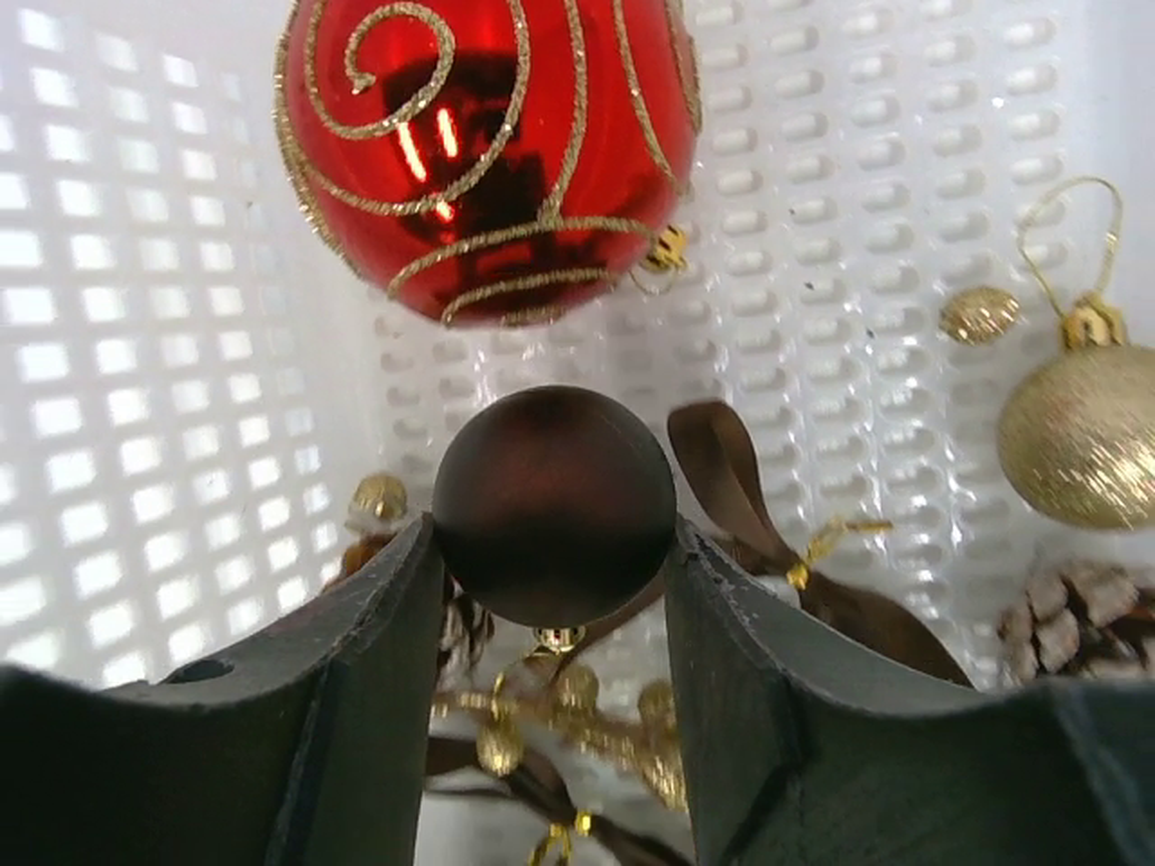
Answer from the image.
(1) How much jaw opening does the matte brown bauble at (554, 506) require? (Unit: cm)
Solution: The width of the matte brown bauble at (554, 506) is 4.5 cm.
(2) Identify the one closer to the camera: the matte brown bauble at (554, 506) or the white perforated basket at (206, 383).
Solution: Checking the matte brown bauble at (554, 506) against the white perforated basket at (206, 383), the one with less depth is the matte brown bauble.
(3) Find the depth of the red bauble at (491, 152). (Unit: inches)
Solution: The red bauble at (491, 152) sits 4.2 in from the camera.
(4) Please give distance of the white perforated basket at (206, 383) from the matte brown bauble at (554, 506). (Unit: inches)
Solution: A straight line from the white perforated basket at (206, 383) to the matte brown bauble at (554, 506) would be 3.7 in long.
